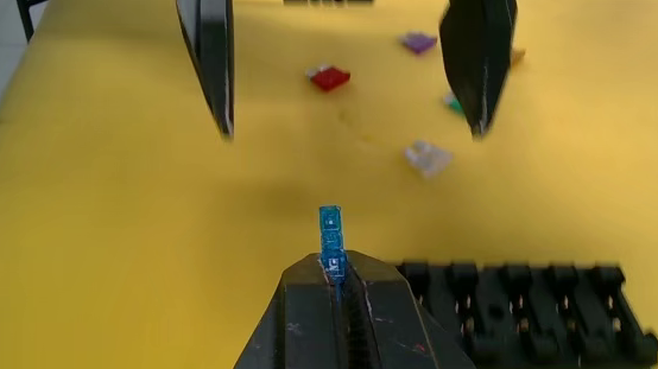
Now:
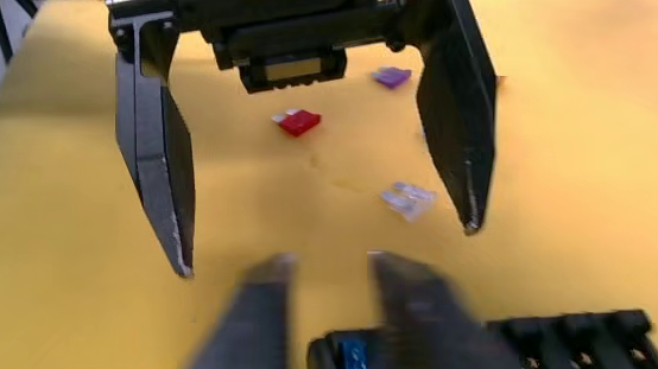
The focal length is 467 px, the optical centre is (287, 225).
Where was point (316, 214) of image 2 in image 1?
[342, 163]
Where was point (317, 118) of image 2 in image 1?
[347, 75]
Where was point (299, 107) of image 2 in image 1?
[331, 63]
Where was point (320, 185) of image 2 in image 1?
[346, 138]
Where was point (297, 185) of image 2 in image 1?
[325, 136]
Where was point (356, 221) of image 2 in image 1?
[378, 172]
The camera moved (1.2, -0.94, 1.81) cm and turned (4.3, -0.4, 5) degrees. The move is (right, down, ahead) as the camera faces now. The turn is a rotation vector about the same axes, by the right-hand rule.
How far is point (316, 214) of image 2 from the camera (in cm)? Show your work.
Same point in image 1: (342, 163)
Lens distortion: small
With the camera's turn undone = (342, 163) rotated by (-4.3, 0.4, -5) degrees = (341, 194)
Disparity in x = 341 − 316 = 25 px
Pixels from centre = 341 − 287 = 54 px
Depth = (focal length × move right − pixels from centre × move ahead) ÷ disparity = (467 × 1.2 − 54 × 1.81) ÷ 25 = (560.4 − 97.74) ÷ 25 = 462.66 ÷ 25 = 18.5 cm
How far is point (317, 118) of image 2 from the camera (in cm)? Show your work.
Same point in image 1: (347, 75)
Lens distortion: small
With the camera's turn undone = (347, 75) rotated by (-4.3, 0.4, -5) degrees = (337, 108)
Disparity in x = 337 − 317 = 20 px
Pixels from centre = 337 − 287 = 50 px
Depth = (focal length × move right − pixels from centre × move ahead) ÷ disparity = (467 × 1.2 − 50 × 1.81) ÷ 20 = (560.4 − 90.5) ÷ 20 = 469.9 ÷ 20 = 23.5 cm
